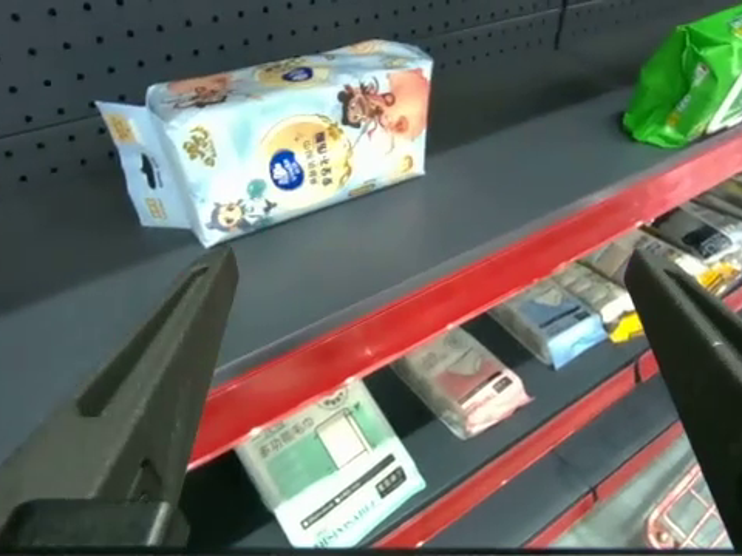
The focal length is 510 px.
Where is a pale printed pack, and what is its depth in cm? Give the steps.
Location: (282, 139)
Opposite edges: (127, 183), (430, 85)
Size in the image = √((430 - 127)² + (183 - 85)²) = 318 px
Physical size ≈ 25.9 cm
Distance = focal length × physical size / size in the image = 510 × 25.9 / 318 = 41.5 cm
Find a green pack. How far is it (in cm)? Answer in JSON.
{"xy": [714, 70], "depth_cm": 45.0}
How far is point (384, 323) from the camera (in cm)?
36.3
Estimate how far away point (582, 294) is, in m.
0.907
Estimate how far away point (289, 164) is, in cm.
39.6
